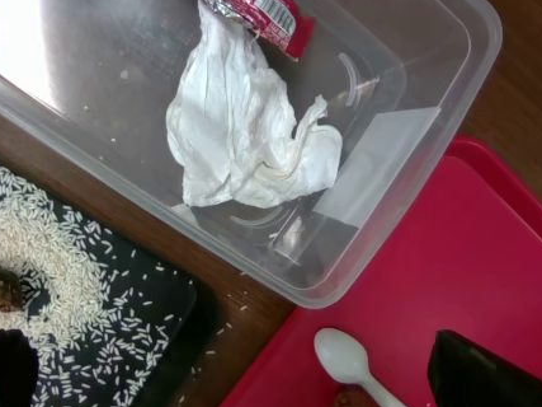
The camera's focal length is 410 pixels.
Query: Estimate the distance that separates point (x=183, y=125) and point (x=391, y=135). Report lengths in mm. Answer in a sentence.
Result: Going straight from point (x=183, y=125) to point (x=391, y=135) covers 132 mm.
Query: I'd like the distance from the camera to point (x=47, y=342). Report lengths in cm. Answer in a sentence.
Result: Point (x=47, y=342) lies at roughly 26.5 cm from the camera.
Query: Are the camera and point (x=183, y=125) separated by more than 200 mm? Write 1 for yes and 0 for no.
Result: 1
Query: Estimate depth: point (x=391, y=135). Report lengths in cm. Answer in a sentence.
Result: The estimated depth of point (x=391, y=135) from the camera is 26.1 cm.
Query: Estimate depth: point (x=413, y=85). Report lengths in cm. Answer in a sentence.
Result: The camera is separated from point (x=413, y=85) by 30.1 cm.
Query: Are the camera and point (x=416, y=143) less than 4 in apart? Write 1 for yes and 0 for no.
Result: 0
